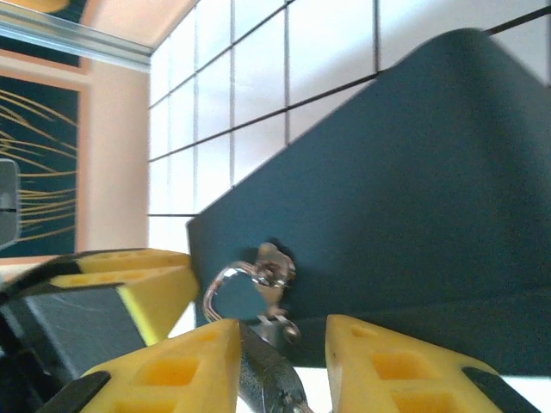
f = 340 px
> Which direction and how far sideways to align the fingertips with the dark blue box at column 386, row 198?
Around 1 in to the right.
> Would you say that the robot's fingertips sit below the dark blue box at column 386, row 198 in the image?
Yes.
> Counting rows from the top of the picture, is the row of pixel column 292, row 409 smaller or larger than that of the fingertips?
The row number is larger for pixel column 292, row 409.
